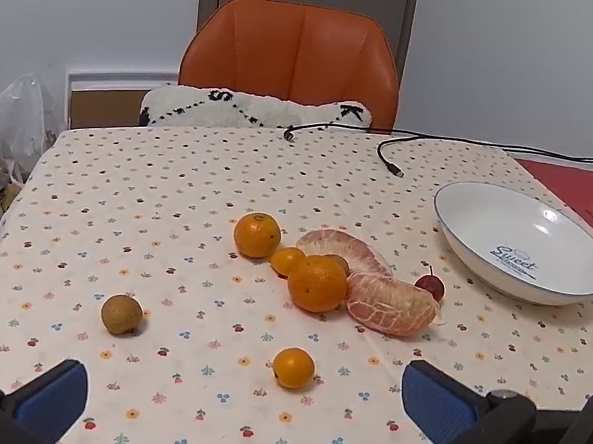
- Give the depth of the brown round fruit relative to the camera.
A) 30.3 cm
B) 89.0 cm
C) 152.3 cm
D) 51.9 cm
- A
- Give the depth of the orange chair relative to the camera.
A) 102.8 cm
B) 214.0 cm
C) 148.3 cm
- A
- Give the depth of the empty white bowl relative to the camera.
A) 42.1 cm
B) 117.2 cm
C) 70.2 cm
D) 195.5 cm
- A
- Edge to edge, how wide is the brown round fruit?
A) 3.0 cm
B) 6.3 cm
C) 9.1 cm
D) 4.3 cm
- A
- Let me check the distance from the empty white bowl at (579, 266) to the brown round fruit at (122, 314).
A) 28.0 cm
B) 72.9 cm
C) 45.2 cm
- C
